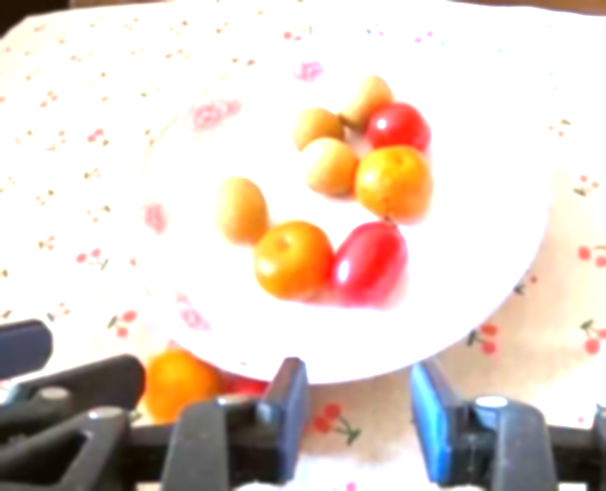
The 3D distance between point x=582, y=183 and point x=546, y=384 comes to 10.4 cm.
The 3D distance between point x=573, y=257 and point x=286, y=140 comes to 14.9 cm.
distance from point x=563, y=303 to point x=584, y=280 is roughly 1.5 cm
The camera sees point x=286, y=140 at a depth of 29.0 cm.
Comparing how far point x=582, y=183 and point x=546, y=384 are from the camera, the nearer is point x=546, y=384.
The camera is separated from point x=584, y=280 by 22.8 cm.
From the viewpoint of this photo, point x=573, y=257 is 23.5 cm away.
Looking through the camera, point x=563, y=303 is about 22.5 cm away.
